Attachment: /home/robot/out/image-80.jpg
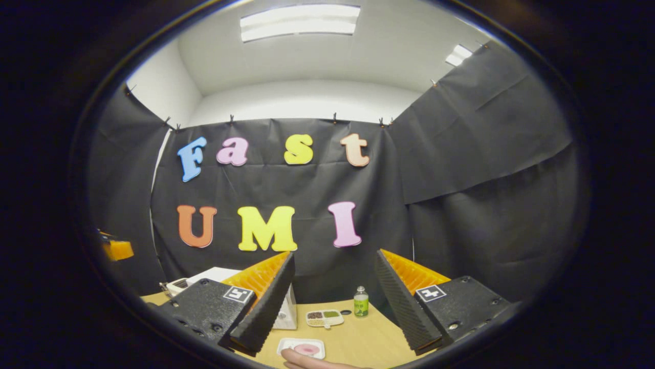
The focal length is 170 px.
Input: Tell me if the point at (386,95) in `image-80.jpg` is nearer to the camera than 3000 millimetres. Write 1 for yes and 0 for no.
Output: 1
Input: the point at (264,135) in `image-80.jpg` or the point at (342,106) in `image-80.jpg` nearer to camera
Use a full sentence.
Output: Depth-wise, of the point at (264,135) in `image-80.jpg` and the point at (342,106) in `image-80.jpg`, the nearer is the point at (264,135) in `image-80.jpg`.
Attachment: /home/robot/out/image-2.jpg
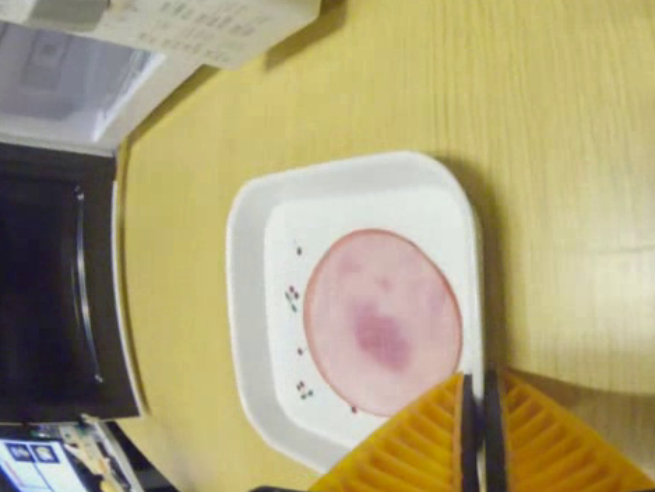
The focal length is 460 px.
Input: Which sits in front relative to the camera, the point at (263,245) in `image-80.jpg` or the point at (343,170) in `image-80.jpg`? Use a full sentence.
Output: Comparing how far the point at (263,245) in `image-80.jpg` and the point at (343,170) in `image-80.jpg` are from the camera, the nearer is the point at (263,245) in `image-80.jpg`.
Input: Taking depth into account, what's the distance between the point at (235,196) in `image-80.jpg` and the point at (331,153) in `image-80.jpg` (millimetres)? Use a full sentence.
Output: Measured point to point, the point at (235,196) in `image-80.jpg` and the point at (331,153) in `image-80.jpg` are 682 millimetres apart.
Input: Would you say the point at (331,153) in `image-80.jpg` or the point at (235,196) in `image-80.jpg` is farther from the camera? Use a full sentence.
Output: Between the point at (331,153) in `image-80.jpg` and the point at (235,196) in `image-80.jpg`, the one lying at greater depth is the point at (331,153) in `image-80.jpg`.
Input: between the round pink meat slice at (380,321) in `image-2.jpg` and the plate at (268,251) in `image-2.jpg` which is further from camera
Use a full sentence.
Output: Ranking the round pink meat slice at (380,321) in `image-2.jpg` and the plate at (268,251) in `image-2.jpg` by depth, the farther comes out as the plate.
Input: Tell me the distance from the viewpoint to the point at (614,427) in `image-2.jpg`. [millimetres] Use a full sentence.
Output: The point at (614,427) in `image-2.jpg` has a depth from the camera of 108 millimetres.
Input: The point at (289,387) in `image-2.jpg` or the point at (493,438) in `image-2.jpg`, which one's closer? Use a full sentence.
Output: Between the point at (289,387) in `image-2.jpg` and the point at (493,438) in `image-2.jpg`, the nearer to the camera turns out to be the point at (493,438) in `image-2.jpg`.
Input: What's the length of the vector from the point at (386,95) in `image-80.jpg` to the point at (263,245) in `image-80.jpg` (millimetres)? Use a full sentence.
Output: Going straight from the point at (386,95) in `image-80.jpg` to the point at (263,245) in `image-80.jpg` covers 2304 millimetres.
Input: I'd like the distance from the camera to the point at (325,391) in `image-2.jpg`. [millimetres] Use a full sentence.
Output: Along the camera's viewing axis, the point at (325,391) in `image-2.jpg` is 209 millimetres out.
